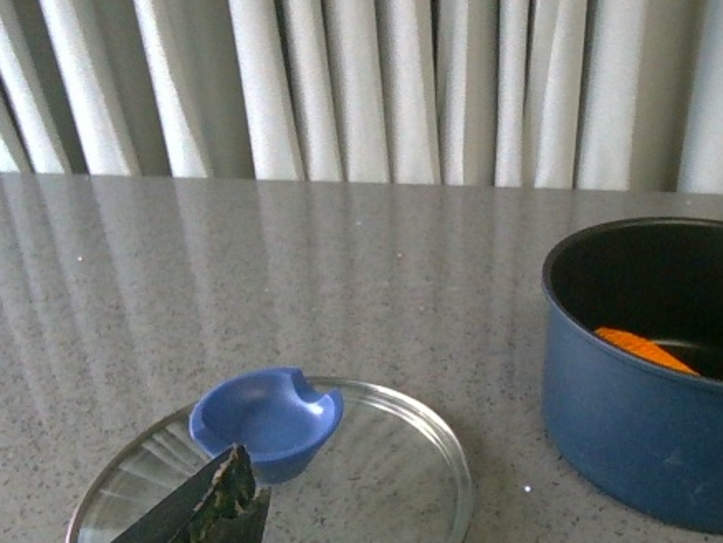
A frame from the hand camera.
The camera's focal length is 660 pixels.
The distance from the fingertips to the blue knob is 207 mm.
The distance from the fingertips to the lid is 208 mm.
